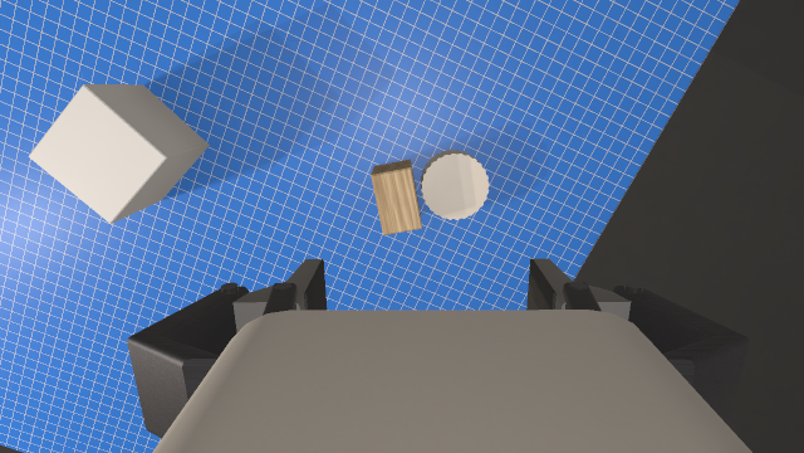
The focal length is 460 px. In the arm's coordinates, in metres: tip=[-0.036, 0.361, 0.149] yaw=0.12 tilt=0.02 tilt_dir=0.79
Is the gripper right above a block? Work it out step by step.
Block: pixel (396, 196)
Where the gripper would land: (413, 172)
Offset right in the picture ≈ -0.014 m
Offset up in the picture ≈ -0.010 m
Picture right, in the arm's axes = (cos(yaw), sin(yaw)) = (cos(0.12), sin(0.12)) = (0.993, 0.120)
Picture up, in the arm's axes = (-sin(yaw), cos(yaw)) = (-0.120, 0.993)
Move = offset right × picture right + offset up × picture up = -0.014 × (0.993, 0.120) + (-0.010) × (-0.120, 0.993) = (-0.013, -0.012) m
Goal = tip + move = (-0.036, 0.361) + (-0.013, -0.012) = (-0.049, 0.349) m
Distance to move = √((-0.013)² + (-0.012)²) = 0.018 m
Lined up (within 0.02 m)? 0.018 < 0.02, so yes
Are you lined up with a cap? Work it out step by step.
Cap: pixel (454, 184)
Where the gripper would land: (413, 172)
Offset right in the picture ≈ 0.031 m
Offset up in the picture ≈ -0.006 m
Picture right, in the arm's axes = (cos(yaw), sin(yaw)) = (cos(0.12), sin(0.12)) = (0.993, 0.120)
Picture up, in the arm's axes = (-sin(yaw), cos(yaw)) = (-0.120, 0.993)
Move = offset right × picture right + offset up × picture up = 0.031 × (0.993, 0.120) + (-0.006) × (-0.120, 0.993) = (0.032, -0.002) m
Goal = tip + move = (-0.036, 0.361) + (0.032, -0.002) = (-0.004, 0.359) m
Distance to move = √(0.032² + (-0.002)²) = 0.032 m
Lined up (within 0.02 m)? 0.032 ≥ 0.02, so no
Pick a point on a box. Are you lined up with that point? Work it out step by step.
Box: pixel (118, 149)
Where the gripper would land: (413, 172)
Offset right in the picture ≈ -0.195 m
Offset up in the picture ≈ 0.031 m
Picture right, in the arm's axes = (cos(yaw), sin(yaw)) = (cos(0.12), sin(0.12)) = (0.993, 0.120)
Picture up, in the arm's axes = (-sin(yaw), cos(yaw)) = (-0.120, 0.993)
Move = offset right × picture right + offset up × picture up = -0.195 × (0.993, 0.120) + 0.031 × (-0.120, 0.993) = (-0.197, 0.007) m
Goal = tip + move = (-0.036, 0.361) + (-0.197, 0.007) = (-0.233, 0.368) m
Distance to move = √((-0.197)² + 0.007²) = 0.197 m
Lined up (within 0.02 m)? 0.197 ≥ 0.02, so no
